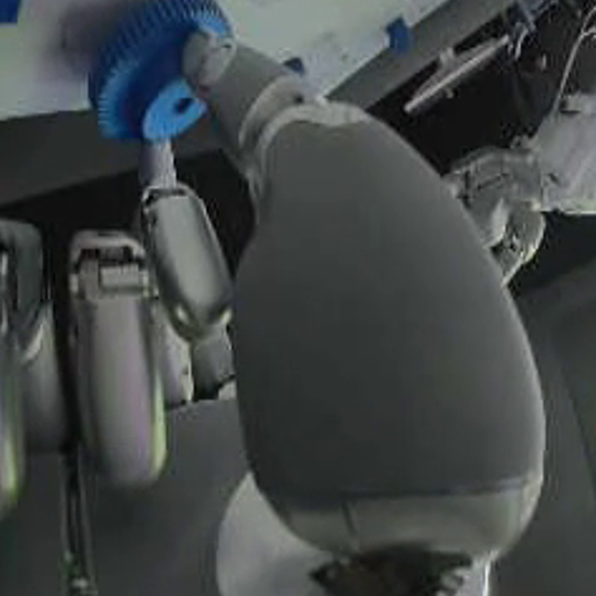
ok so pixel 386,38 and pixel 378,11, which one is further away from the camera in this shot Pixel 386,38.
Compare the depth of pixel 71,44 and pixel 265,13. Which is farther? Pixel 265,13.
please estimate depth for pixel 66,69 0.101m.
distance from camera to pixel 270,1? 0.143m.
